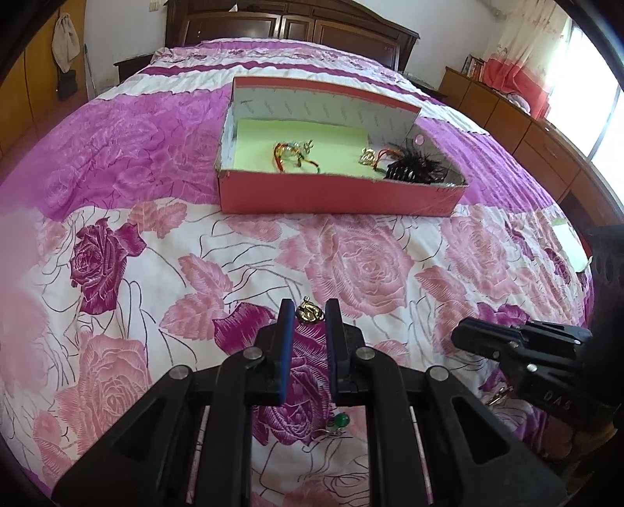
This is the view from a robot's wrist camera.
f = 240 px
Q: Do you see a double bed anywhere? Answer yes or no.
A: Yes
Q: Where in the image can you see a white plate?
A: I don't see the white plate anywhere in the frame.
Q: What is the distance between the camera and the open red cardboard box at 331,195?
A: 201 mm
